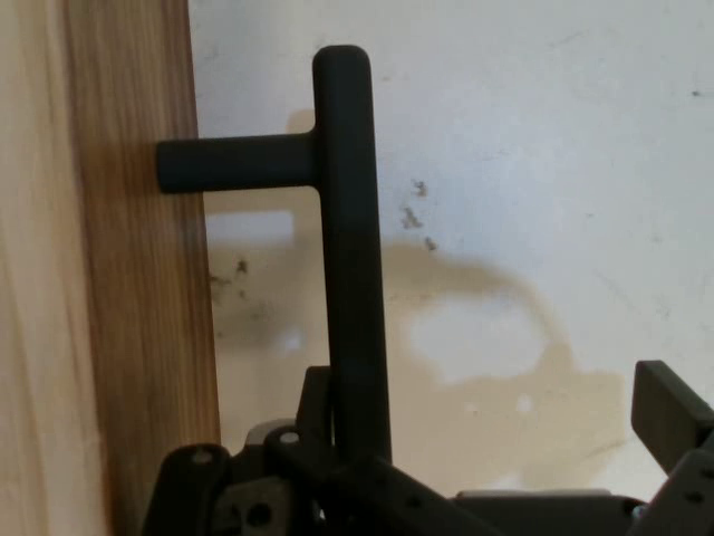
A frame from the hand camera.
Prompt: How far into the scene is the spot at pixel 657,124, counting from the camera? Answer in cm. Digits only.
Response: 24.1

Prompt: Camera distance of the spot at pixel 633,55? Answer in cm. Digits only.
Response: 23.9

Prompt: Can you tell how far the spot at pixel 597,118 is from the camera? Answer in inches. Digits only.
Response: 9.5

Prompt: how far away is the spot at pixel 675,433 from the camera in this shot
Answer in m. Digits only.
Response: 0.150

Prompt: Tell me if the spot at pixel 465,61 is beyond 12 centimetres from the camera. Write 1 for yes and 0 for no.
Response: 1

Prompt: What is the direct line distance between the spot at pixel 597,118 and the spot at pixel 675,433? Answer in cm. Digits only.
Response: 12.8

